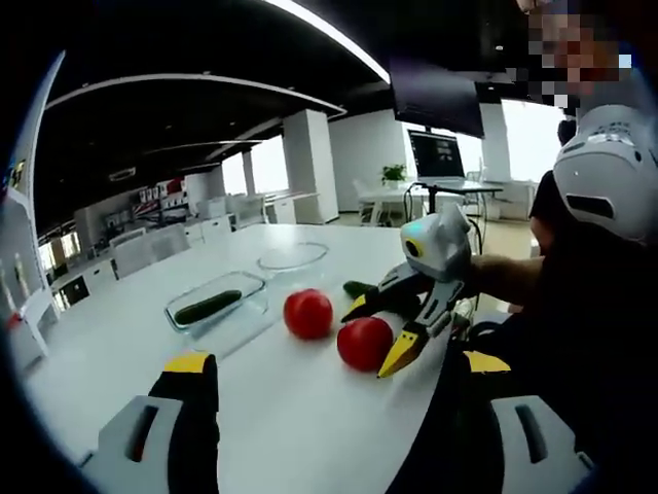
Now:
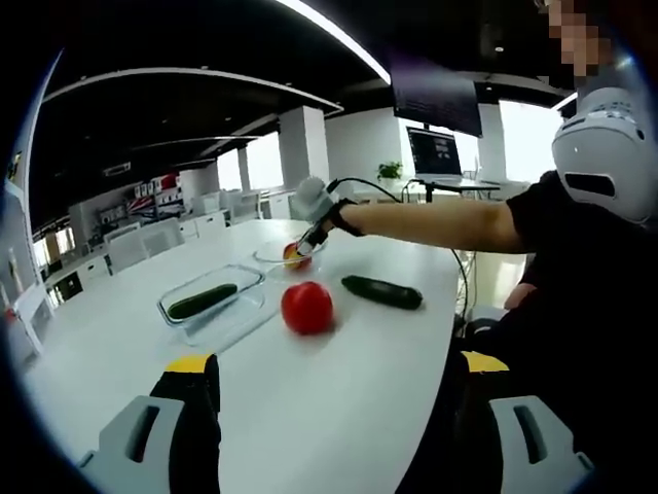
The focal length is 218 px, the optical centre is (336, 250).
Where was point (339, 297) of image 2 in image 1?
[340, 303]
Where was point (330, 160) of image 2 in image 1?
[334, 163]
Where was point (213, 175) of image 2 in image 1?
[218, 179]
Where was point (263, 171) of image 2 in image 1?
[268, 174]
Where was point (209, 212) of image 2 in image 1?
[214, 216]
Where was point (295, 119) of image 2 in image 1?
[299, 123]
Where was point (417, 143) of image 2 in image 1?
[419, 146]
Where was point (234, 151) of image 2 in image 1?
[239, 155]
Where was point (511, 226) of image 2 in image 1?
moved
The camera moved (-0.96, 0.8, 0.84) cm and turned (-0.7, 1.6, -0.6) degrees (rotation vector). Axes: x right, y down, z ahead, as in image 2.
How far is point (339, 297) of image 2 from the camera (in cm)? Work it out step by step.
Match in image 1: (340, 303)
Lens distortion: small
With the camera's turn undone = (340, 303) rotated by (0.7, -1.6, 0.6) degrees = (333, 300)
Disparity in x = 333 − 339 = -6 px, too small to triangulate
Depth by eye ≈ 38.7 cm
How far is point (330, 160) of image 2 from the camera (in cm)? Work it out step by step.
Match in image 1: (334, 163)
Lens distortion: small
With the camera's turn undone = (334, 163) rotated by (0.7, -1.6, 0.6) degrees = (329, 160)
Disparity in x = 329 − 330 = -1 px, too small to triangulate
Depth by eye ≈ 506.7 cm
